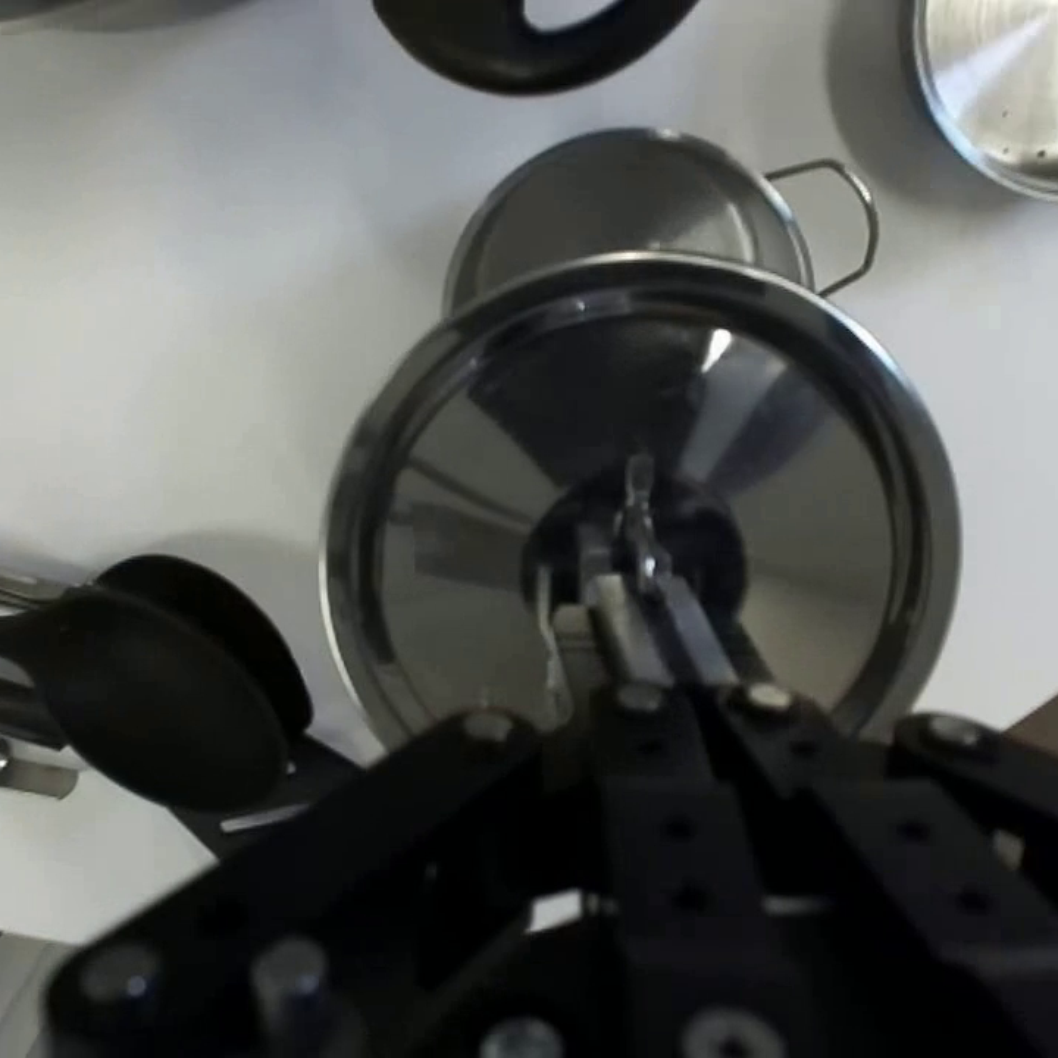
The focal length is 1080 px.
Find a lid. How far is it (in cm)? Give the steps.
Pixel: (667, 357)
Edges: (330, 504), (952, 482)
Apparent size = √((952 - 330)² + (504 - 482)²) = 622 px
Physical size ≈ 11.0 cm
Distance from the camera = focal length · physical size / apparent size = 1080 · 11.0 / 622 = 19.1 cm
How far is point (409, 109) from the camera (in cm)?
33.4
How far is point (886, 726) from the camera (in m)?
0.197
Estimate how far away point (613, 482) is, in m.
0.191
